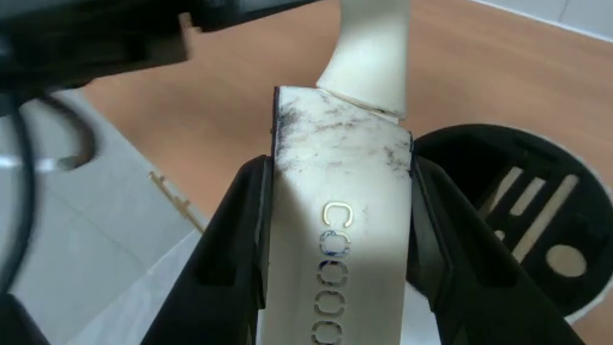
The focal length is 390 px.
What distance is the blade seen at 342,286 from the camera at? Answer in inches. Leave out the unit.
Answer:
5.0
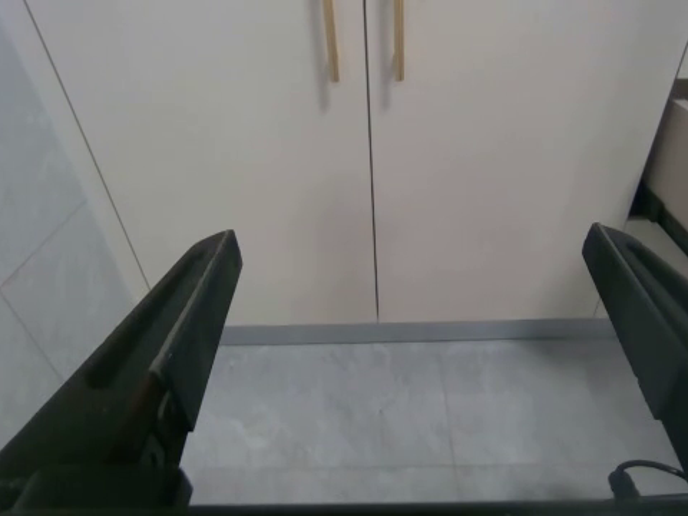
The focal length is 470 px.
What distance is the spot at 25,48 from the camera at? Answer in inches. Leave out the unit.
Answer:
25.4
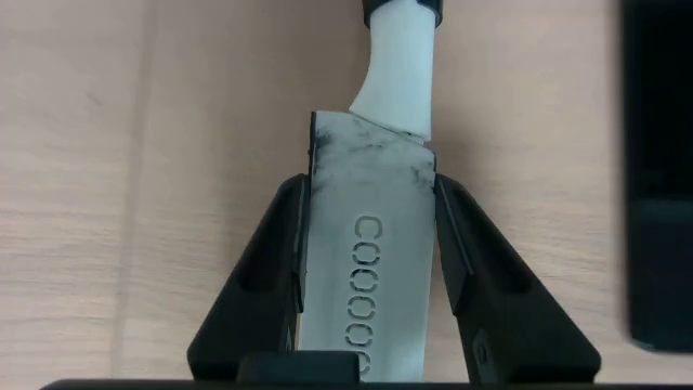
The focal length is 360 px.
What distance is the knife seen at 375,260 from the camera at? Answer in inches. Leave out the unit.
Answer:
5.1
